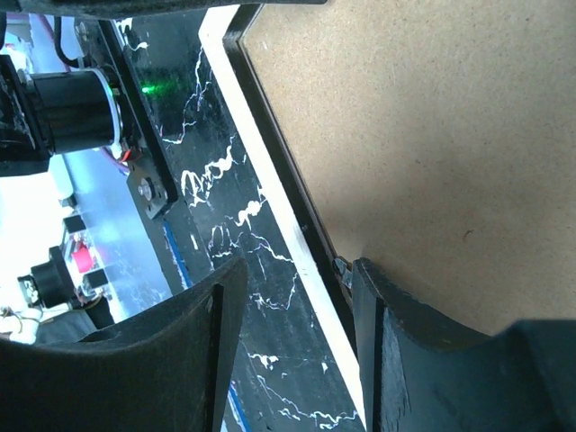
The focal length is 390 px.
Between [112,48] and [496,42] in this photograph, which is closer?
[496,42]

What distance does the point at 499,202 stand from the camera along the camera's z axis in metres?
0.099

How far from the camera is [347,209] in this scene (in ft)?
0.484

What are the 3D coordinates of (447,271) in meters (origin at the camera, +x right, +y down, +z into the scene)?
(0.050, 0.017, 0.119)

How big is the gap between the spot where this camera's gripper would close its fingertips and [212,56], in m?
0.099

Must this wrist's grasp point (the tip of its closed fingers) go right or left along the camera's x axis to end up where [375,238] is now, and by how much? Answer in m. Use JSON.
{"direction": "right", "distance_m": 0.028}

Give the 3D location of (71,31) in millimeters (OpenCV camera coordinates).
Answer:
(-207, -178, 391)

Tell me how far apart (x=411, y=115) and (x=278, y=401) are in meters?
0.237

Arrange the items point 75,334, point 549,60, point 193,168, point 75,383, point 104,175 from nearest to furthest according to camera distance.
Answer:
point 75,383
point 549,60
point 193,168
point 104,175
point 75,334

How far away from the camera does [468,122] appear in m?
0.100

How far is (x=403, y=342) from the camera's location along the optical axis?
0.066 metres

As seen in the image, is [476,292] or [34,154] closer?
[476,292]

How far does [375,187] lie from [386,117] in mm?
24

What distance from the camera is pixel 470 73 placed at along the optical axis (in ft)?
0.315

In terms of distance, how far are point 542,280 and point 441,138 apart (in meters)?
0.046

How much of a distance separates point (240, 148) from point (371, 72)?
0.111 metres

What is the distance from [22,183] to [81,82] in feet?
6.292

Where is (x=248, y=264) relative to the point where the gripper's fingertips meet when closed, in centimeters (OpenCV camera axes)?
(-2.8, 1.1, 10.2)

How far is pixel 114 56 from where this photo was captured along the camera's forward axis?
0.322 metres

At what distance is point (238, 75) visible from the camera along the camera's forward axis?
0.166 meters

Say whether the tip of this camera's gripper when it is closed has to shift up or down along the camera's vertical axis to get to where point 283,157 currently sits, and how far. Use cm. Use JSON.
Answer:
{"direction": "up", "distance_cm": 4.4}

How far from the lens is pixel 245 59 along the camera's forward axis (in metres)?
0.169

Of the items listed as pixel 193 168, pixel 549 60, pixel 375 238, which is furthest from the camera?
pixel 193 168

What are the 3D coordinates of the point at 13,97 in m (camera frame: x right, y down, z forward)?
(-0.190, -0.082, 0.284)

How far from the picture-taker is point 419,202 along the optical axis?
0.393 ft

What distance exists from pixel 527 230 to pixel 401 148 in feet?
0.142

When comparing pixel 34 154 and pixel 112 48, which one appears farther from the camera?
pixel 112 48
